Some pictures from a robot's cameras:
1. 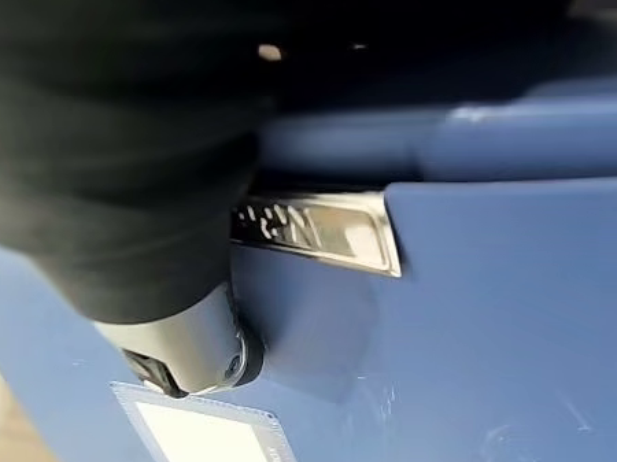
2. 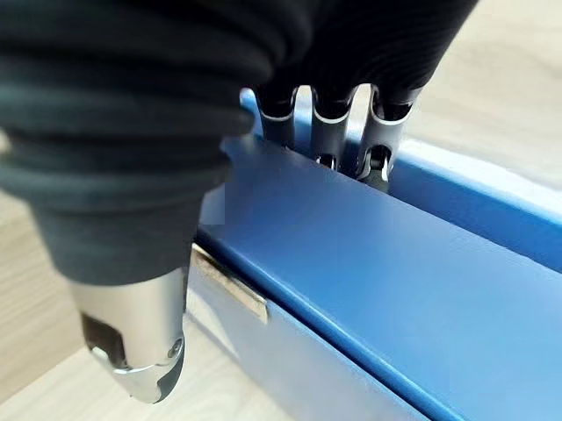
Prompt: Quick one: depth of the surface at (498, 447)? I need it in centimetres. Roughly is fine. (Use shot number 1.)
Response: approx. 10 centimetres

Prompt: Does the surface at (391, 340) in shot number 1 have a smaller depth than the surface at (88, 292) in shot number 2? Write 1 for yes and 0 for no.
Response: 0

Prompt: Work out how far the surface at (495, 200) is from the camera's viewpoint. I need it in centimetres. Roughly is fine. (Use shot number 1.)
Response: approx. 7 centimetres

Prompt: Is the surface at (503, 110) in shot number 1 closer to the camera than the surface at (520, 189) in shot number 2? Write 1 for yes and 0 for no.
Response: 1

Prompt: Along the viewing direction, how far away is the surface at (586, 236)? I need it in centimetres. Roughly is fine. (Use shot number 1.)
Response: approx. 7 centimetres

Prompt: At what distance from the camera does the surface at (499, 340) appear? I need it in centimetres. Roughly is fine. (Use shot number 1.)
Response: approx. 9 centimetres

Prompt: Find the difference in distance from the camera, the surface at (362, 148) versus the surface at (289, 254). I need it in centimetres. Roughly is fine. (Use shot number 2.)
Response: approx. 5 centimetres

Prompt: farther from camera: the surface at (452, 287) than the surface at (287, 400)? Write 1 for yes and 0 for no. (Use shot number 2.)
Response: 0

